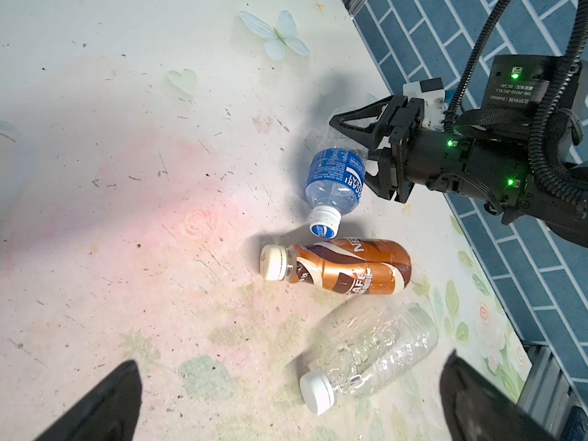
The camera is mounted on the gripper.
[request] As seen from the camera, a string stretched from the brown-and-cream-labelled plastic coffee bottle near (344, 265) to the gripper would run in which direction, left or right?
A. left B. right
[reply] A.
[request] If the gripper moved sideways into the brown-and-cream-labelled plastic coffee bottle near (344, 265), which side of the gripper, left or right, would trail behind the contact, as the camera sees it?
A. left B. right
[reply] A.
